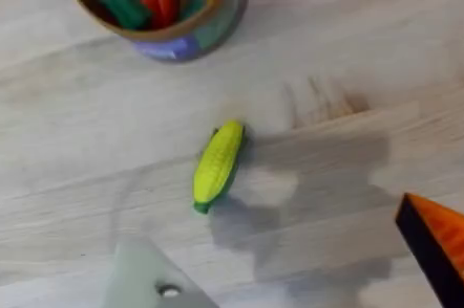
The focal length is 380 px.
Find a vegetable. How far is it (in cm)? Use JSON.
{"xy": [218, 166], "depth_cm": 35.2}
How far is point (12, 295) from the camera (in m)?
0.426
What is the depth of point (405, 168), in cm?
35.5
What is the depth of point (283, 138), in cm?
37.1
